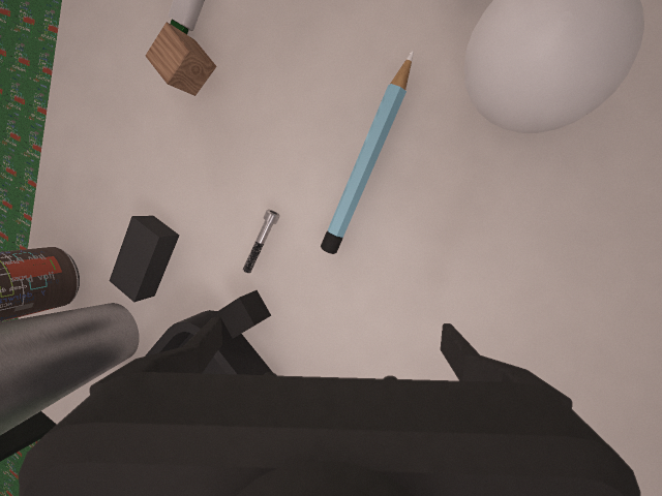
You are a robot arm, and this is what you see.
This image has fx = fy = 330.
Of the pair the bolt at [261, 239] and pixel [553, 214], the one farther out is the bolt at [261, 239].
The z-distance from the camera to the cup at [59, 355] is 8 inches.
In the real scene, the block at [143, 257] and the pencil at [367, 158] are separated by 7 inches, point to point.
